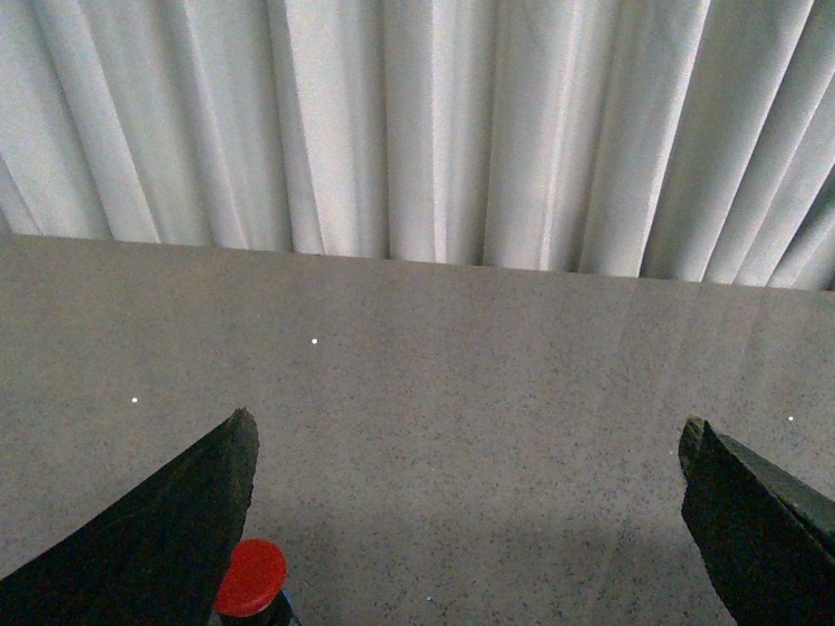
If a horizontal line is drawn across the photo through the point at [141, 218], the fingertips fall below it.
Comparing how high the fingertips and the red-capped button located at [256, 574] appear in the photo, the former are higher.
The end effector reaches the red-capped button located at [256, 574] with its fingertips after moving 8.0 centimetres to the left, 14.3 centimetres down and 6.5 centimetres forward.
